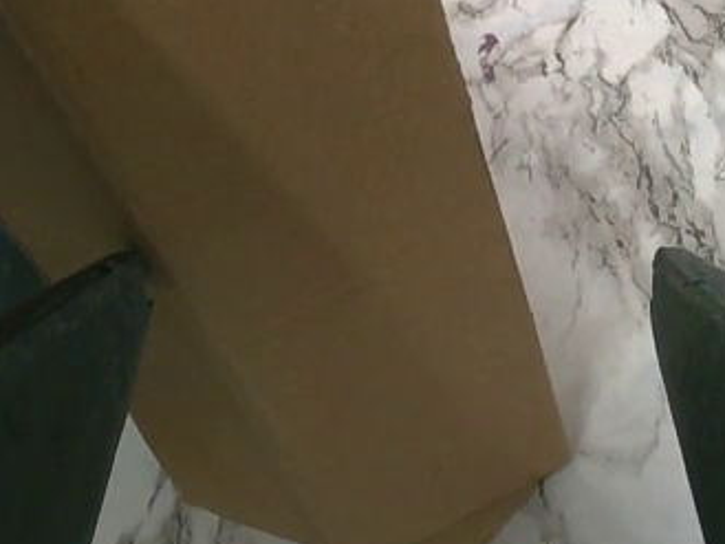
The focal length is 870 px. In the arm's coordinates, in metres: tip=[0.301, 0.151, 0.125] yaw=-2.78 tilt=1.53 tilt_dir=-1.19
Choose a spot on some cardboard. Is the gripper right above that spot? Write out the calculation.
Cardboard: at (179, 38)
Spot straight below the gripper: (624, 459)
Offset right in the image ≈ -0.010 m
Offset up in the image ≈ 0.021 m
Image right, in the arm's axes = (cos(yaw), sin(yaw)) = (cos(-2.78), sin(-2.78)) = (-0.935, -0.354)
Image up, in the arm's axes = (-sin(yaw), cos(yaw)) = (0.354, -0.935)
Move = offset right * image right + offset up * image up = -0.010 * (-0.935, -0.354) + 0.021 * (0.354, -0.935) = (0.017, -0.016) m
New position = tip + move = (0.301, 0.151) + (0.017, -0.016) = (0.318, 0.135) m
Distance to move = sqrt(0.017^2 + (-0.016)^2) = 0.023 m
Lined up (within 0.02 m)? 0.023 >= 0.02, so no
